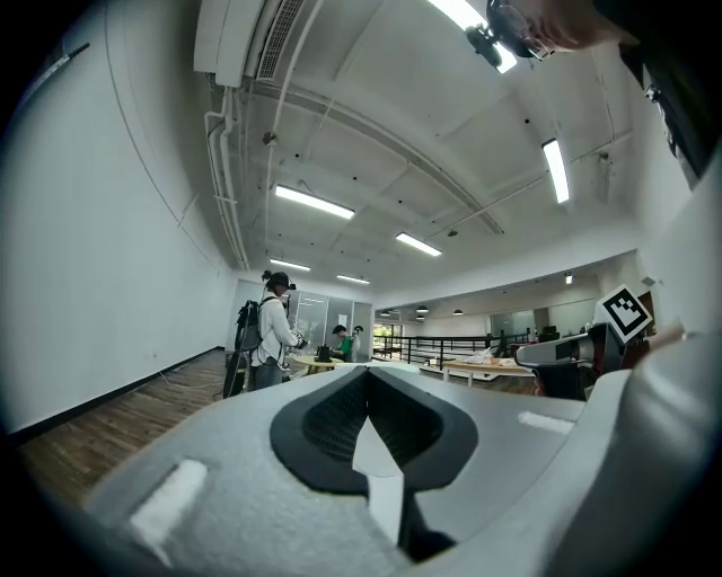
The spot at 307,314 is how far from the camera in m? Number only.

5.55

how far away is the spot at 422,227 from the camera in this shot
In m, please. Number only.

3.83

Tell me the distance from the camera to the spot at 257,310. In m, please. Number only.

1.28

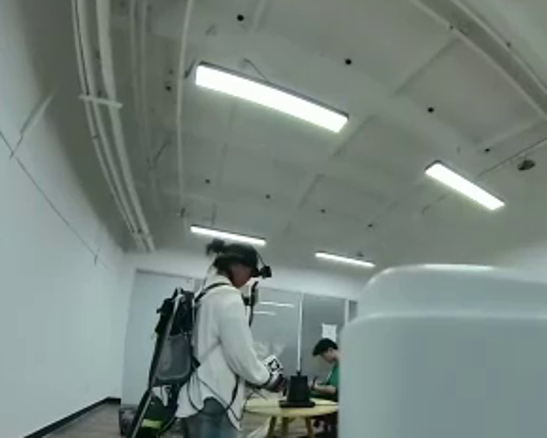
The spot at 319,153 is how far from the camera in m? Number only.

4.00

how far away is the spot at 272,163 from the camera in this shot
In m, please. Number only.

4.42

Tell me the distance from the camera to the spot at 172,174. In m, please. Number only.

4.94

